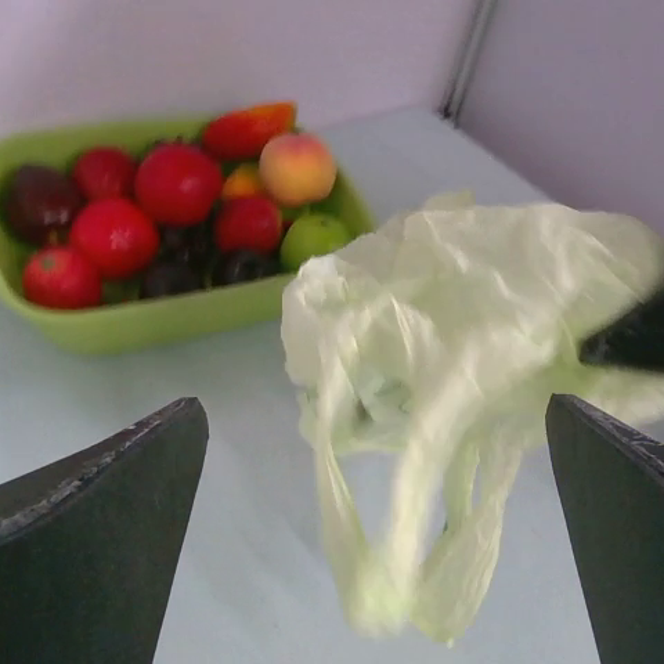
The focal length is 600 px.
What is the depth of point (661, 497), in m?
0.088
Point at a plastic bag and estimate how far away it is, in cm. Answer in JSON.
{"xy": [439, 317], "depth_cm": 29.0}
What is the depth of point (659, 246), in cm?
31.8
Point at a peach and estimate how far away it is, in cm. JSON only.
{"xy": [296, 162], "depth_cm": 62.3}
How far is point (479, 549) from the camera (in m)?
0.337
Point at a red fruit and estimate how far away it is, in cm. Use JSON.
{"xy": [114, 231], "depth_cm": 55.2}
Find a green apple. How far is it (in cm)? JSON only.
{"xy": [317, 234], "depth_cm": 60.3}
